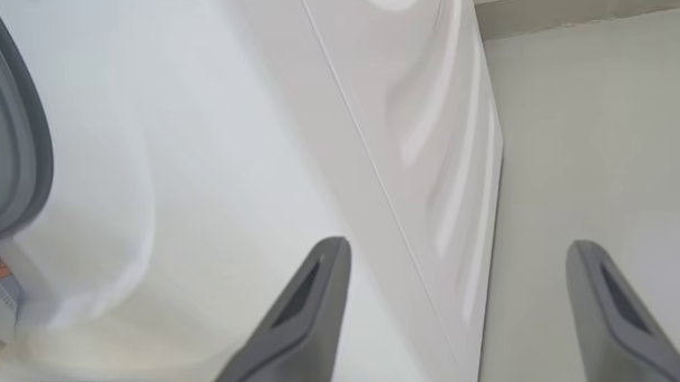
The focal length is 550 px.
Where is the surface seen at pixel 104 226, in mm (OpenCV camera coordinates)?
(-140, 21, 358)

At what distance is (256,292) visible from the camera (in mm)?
334

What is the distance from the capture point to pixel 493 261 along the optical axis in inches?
22.58

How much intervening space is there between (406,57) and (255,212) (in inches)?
6.18

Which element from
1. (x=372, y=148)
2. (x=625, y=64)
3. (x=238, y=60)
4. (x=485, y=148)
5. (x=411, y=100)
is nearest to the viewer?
(x=238, y=60)

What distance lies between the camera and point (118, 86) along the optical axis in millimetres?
252

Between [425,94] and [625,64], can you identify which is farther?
[625,64]

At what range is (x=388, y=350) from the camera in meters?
0.344

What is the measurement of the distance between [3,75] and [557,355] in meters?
0.448

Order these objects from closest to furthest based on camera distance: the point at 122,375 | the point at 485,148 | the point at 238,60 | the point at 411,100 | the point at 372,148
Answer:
1. the point at 238,60
2. the point at 372,148
3. the point at 411,100
4. the point at 122,375
5. the point at 485,148

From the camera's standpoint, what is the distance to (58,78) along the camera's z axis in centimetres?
28.0

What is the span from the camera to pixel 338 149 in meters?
0.270

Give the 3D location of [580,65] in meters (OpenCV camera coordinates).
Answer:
(0.368, -0.194, 0.779)

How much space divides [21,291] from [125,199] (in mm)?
175

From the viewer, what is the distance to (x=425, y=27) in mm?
406

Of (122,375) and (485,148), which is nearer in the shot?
(122,375)

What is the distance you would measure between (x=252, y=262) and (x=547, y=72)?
25.45 inches

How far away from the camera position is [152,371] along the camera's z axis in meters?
0.453

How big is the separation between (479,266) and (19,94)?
1.260ft

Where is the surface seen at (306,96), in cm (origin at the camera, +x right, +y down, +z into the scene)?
(-1.4, -4.2, 24.7)

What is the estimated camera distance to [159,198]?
11.64 inches

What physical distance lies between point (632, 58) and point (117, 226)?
2.366 ft

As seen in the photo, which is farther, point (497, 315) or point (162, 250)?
point (497, 315)
